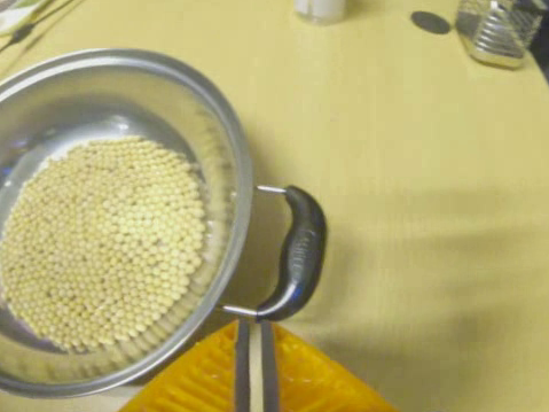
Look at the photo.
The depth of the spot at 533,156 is 30.3 centimeters.
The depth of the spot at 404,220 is 27.5 centimeters.
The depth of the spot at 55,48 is 39.7 centimeters.
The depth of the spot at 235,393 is 9.6 centimeters.
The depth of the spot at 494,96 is 34.3 centimeters.
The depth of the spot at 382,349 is 22.8 centimeters.
